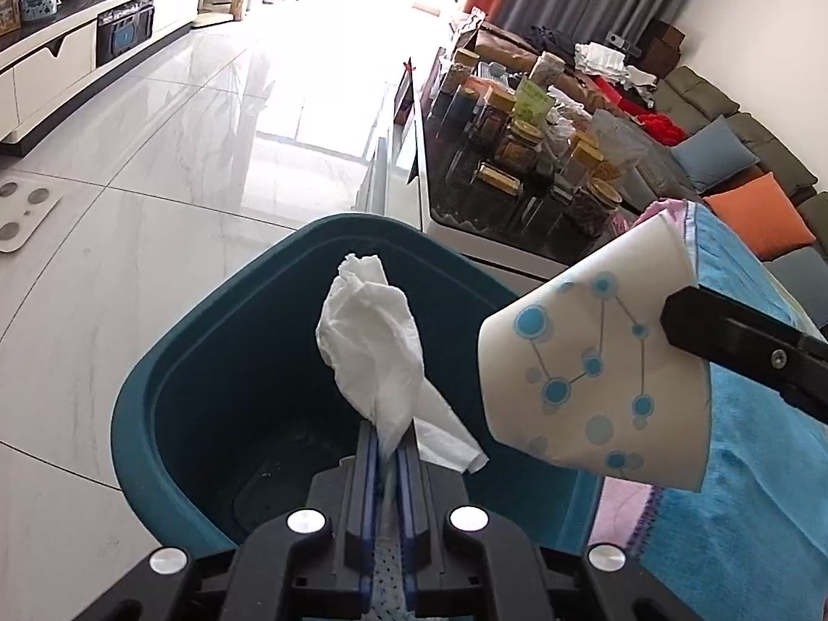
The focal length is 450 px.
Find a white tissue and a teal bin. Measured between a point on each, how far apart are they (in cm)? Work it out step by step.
White tissue: pixel (365, 332), depth ~ 12.6 cm
Teal bin: pixel (228, 418), depth ~ 21.6 cm
Gap in the image plane ~ 8.9 cm
Depth gap = 21.6 - 12.6 = 9.0 cm
Straight-line distance = sqrt(gap in the image plane**2 + depth gap**2) = sqrt(8.9**2 + 9.0**2) = 12.7 cm
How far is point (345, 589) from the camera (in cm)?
6.3
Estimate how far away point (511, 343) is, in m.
0.128
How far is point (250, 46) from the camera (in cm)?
204.8
